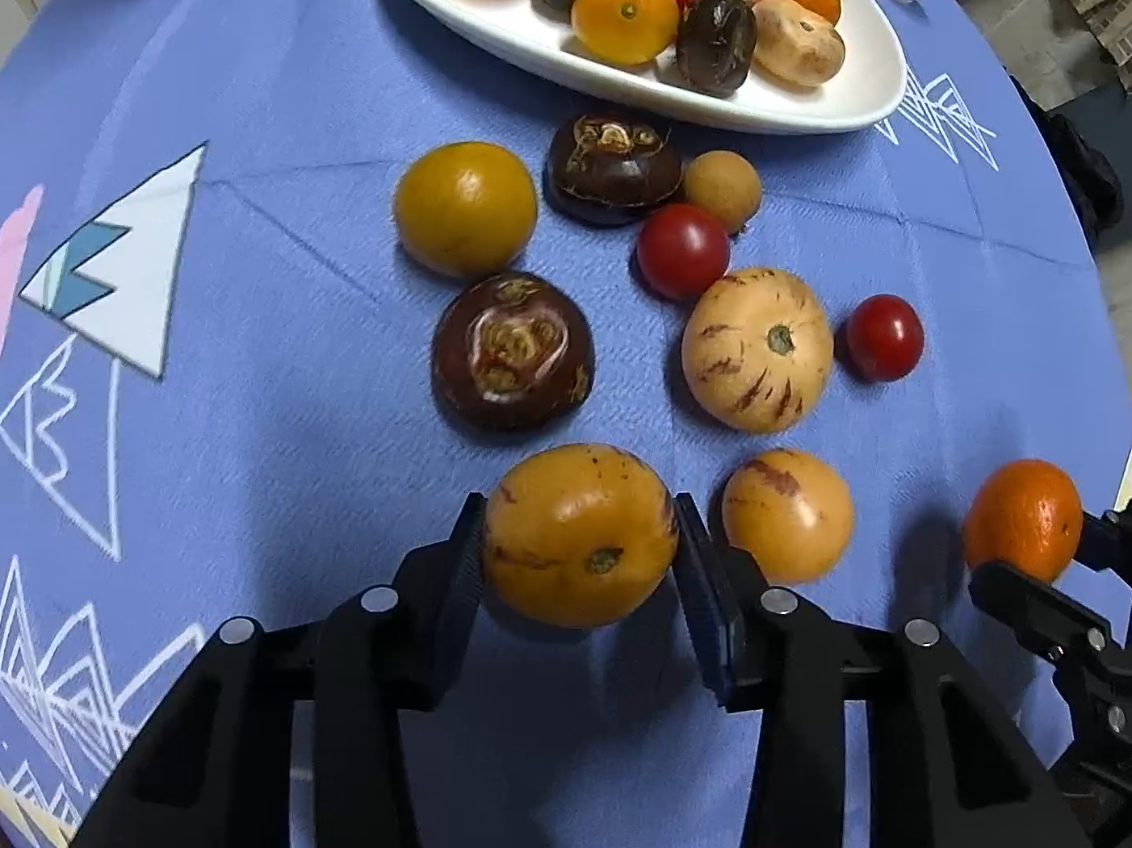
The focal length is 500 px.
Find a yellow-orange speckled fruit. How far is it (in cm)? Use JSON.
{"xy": [579, 536], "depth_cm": 9.2}
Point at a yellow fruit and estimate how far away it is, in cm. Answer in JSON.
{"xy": [465, 208], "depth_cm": 10.9}
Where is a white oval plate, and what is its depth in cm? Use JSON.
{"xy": [861, 98], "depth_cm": 16.6}
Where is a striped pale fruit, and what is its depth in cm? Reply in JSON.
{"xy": [756, 348], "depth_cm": 11.9}
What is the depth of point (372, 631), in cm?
6.7
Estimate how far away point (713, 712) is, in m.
0.125
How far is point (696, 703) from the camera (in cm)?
12.5
